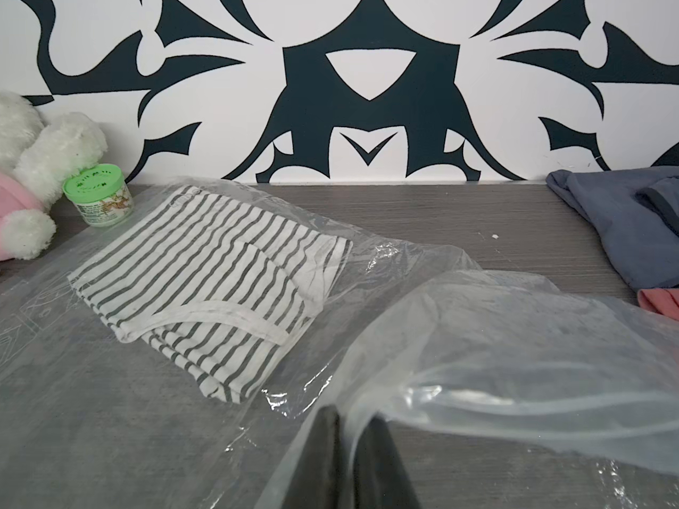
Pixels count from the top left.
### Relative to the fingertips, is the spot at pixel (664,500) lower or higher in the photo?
lower

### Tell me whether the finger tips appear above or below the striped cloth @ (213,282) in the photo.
below

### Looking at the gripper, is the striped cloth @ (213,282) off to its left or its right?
left

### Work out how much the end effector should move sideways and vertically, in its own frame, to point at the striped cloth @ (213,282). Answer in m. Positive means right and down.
[-0.141, 0.144]

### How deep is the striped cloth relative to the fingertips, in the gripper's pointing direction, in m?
0.269

